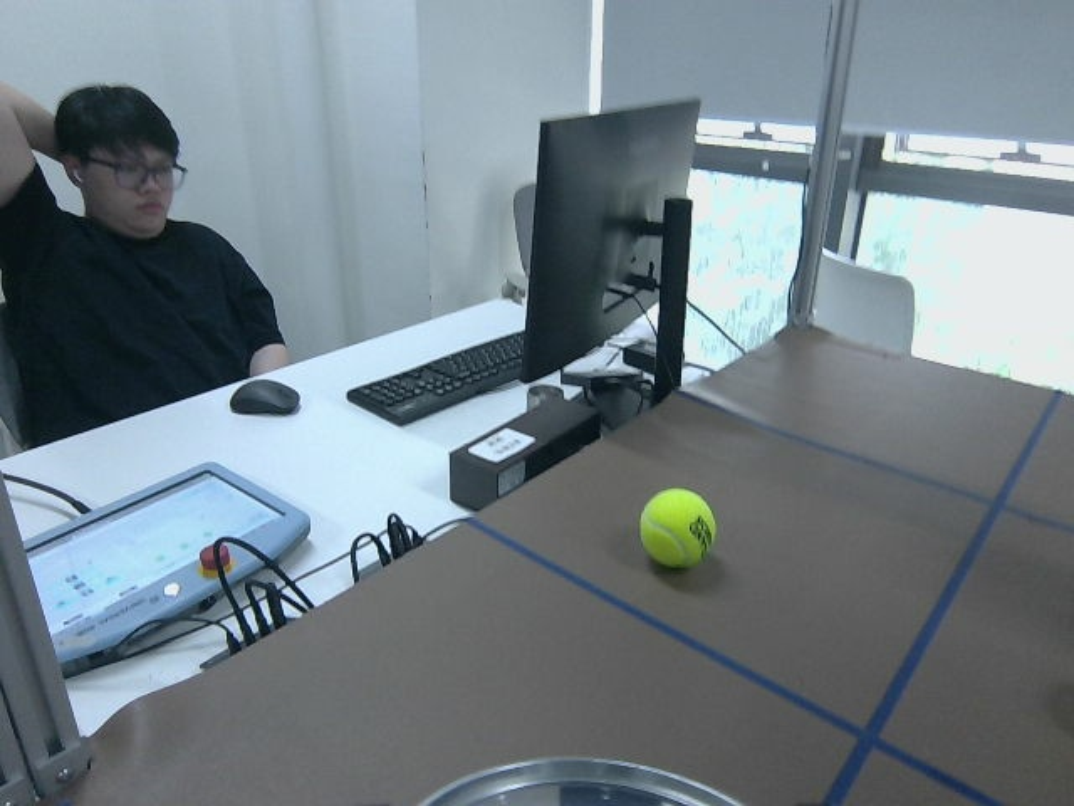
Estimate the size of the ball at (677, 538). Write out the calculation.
Real size ~ 6.8 cm
Endpoints: (677, 489), (677, 566)
Size in the image = 566 - 489 = 77 px
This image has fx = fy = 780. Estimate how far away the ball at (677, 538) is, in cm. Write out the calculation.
Distance from the camera = focal length * real size / size in the image = 780 * 6.8 / 77 = 68.9 cm
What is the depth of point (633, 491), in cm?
82.7
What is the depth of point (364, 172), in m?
2.358
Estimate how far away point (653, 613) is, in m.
0.653
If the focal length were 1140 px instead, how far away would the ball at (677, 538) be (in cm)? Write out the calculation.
Distance from the camera = focal length * real size / size in the image = 1140 * 6.8 / 77 = 100.7 cm
